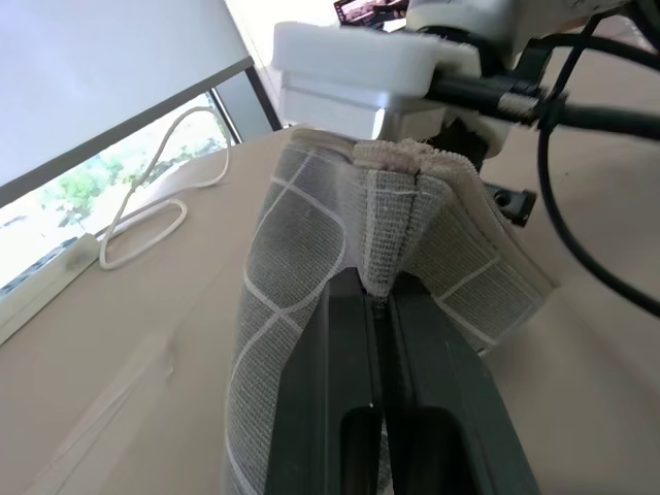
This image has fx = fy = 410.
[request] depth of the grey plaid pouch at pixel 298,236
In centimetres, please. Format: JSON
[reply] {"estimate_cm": 12.1}
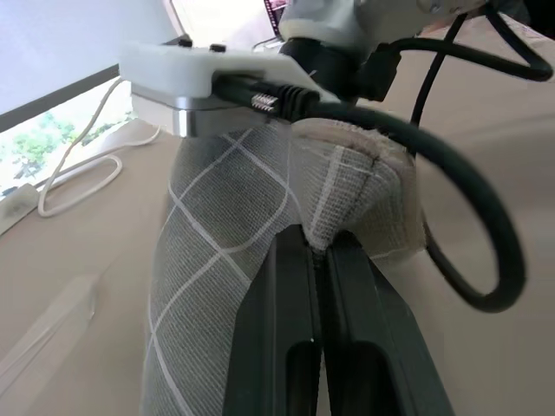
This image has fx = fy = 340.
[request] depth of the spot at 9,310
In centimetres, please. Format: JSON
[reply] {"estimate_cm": 26.0}
